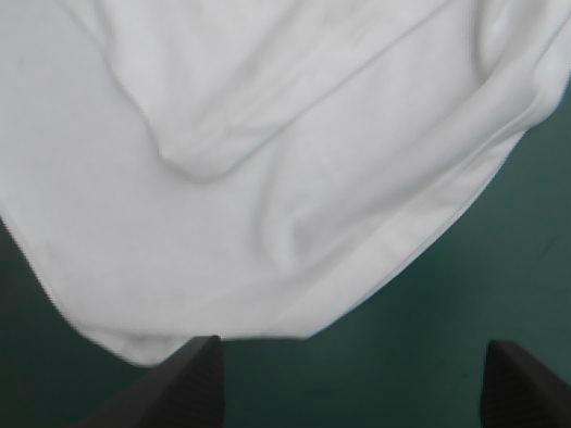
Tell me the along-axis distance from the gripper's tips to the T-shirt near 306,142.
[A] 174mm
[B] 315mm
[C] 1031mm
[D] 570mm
[A] 174mm
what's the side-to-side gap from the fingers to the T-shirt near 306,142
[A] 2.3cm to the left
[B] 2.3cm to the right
[A] 2.3cm to the left
